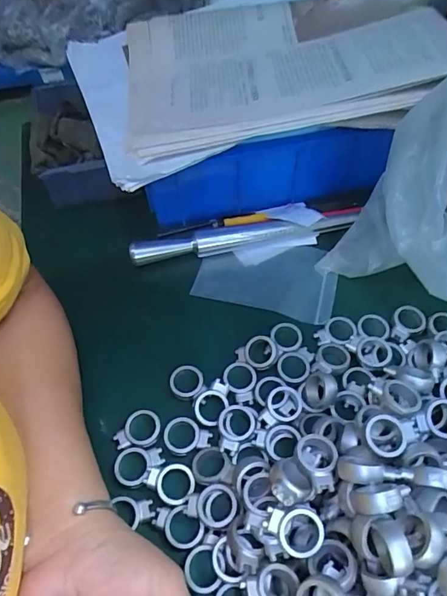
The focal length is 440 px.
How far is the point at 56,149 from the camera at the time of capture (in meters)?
0.43

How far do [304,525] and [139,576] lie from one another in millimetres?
103

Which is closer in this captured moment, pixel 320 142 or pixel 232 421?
pixel 232 421

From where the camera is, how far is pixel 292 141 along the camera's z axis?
0.38 metres

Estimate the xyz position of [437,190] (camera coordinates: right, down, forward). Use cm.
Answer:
(12.2, -6.2, 25.2)

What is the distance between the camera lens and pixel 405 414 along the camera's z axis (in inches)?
11.20

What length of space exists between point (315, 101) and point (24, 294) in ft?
0.88

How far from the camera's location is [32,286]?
333mm

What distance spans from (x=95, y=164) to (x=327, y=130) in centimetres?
21.3

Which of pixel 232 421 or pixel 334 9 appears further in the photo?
pixel 334 9

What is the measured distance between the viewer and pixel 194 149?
350mm

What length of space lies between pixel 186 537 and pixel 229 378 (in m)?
0.11

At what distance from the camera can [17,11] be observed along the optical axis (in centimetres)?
221.3

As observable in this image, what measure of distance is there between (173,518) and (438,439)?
18.5 cm

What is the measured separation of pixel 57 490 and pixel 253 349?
6.70 inches

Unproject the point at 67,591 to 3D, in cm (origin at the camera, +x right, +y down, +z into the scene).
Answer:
(-7.9, 14.8, 22.3)

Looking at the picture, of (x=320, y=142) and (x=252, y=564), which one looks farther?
(x=320, y=142)

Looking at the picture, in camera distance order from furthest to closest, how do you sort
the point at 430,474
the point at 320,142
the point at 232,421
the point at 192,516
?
the point at 320,142
the point at 232,421
the point at 192,516
the point at 430,474

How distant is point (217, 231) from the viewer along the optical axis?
1.347 feet

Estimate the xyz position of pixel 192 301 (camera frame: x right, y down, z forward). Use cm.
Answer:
(-2.7, 0.3, 39.5)

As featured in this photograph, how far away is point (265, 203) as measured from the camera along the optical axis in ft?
1.46

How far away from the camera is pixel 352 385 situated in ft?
1.07

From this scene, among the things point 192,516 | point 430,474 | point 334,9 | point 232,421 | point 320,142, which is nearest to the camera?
point 430,474
